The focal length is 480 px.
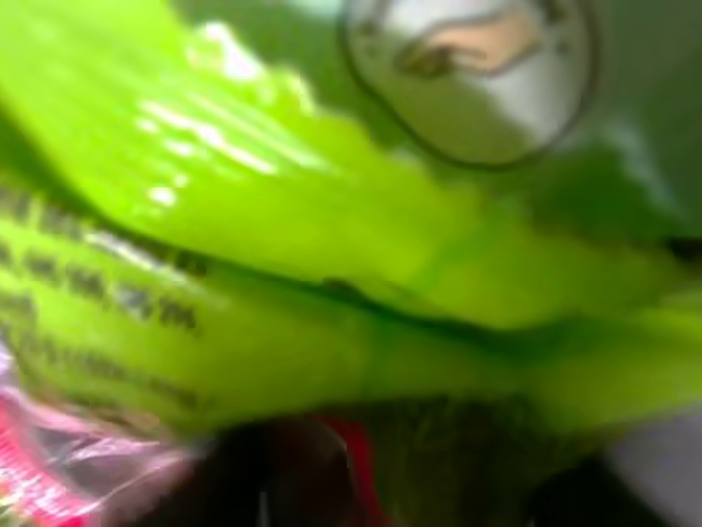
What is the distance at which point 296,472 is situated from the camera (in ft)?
0.257

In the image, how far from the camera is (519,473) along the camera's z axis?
6.7cm

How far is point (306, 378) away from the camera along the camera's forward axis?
78mm

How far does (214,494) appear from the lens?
0.062m

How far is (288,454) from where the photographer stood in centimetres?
7.8

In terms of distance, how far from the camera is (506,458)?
0.070 metres

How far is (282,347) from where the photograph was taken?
7.8 centimetres

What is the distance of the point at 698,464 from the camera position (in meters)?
0.084
